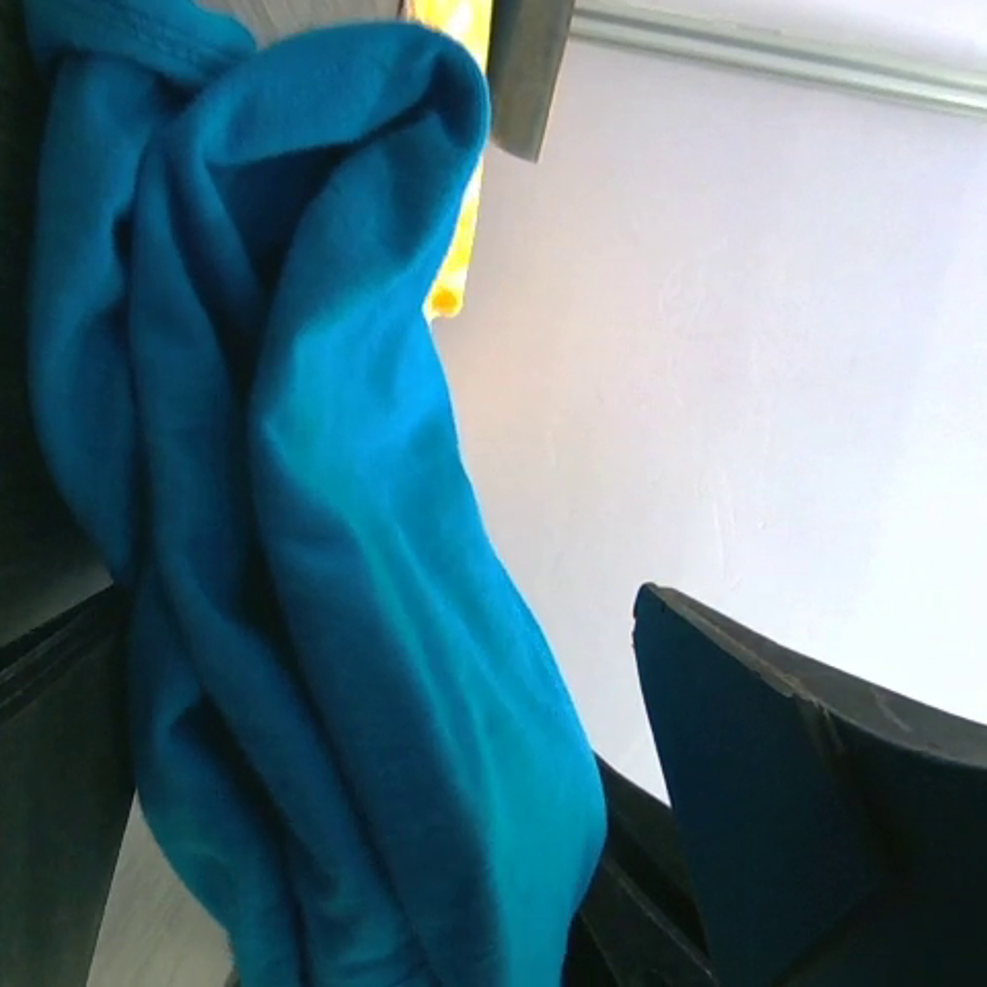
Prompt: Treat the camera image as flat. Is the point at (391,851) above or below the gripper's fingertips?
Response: below

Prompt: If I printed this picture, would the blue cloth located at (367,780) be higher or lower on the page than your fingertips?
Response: lower

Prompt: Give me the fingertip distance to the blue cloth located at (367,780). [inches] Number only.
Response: 2

